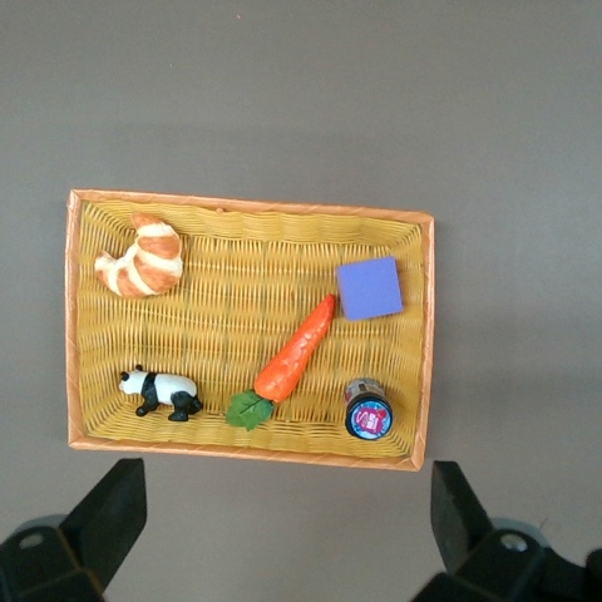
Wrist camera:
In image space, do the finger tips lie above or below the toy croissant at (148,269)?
below

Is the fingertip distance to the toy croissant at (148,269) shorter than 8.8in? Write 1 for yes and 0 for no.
0

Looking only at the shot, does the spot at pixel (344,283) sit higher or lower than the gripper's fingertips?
higher

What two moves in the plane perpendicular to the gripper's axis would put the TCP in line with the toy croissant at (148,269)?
left 6.9in / up 2.8in

